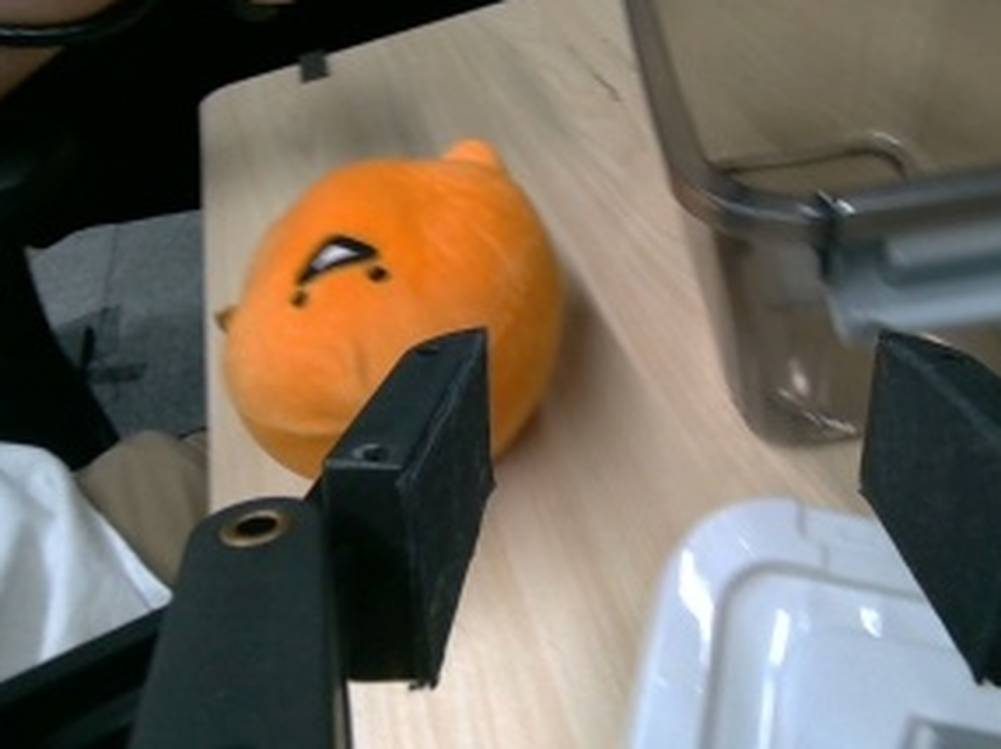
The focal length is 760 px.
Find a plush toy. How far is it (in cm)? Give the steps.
Pixel: (407, 253)
Opposite edges: (226, 331), (562, 286)
Span in pixels = √((562 - 226)² + (331 - 286)²) = 339 px
Physical span ≈ 11.6 cm
Depth = focal length × physical span / span in pixels = 760 × 11.6 / 339 = 26.0 cm
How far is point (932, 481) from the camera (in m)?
0.09
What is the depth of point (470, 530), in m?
0.09
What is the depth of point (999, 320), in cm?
18.0
